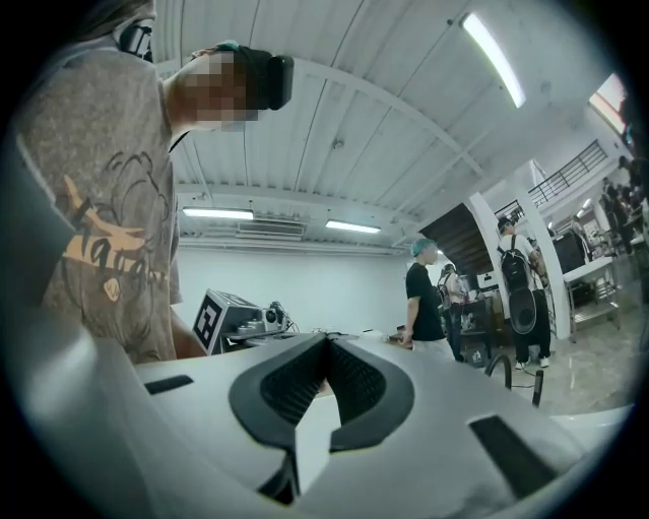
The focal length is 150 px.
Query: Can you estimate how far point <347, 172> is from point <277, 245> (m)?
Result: 2.01m.
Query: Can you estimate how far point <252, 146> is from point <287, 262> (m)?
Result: 2.55m.
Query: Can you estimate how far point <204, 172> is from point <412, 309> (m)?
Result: 2.95m.
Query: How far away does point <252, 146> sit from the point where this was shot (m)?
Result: 1.47m.
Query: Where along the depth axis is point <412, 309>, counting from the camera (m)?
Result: 1.14m.
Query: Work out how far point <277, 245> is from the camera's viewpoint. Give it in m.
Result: 3.16m.
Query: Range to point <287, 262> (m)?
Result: 3.60m.
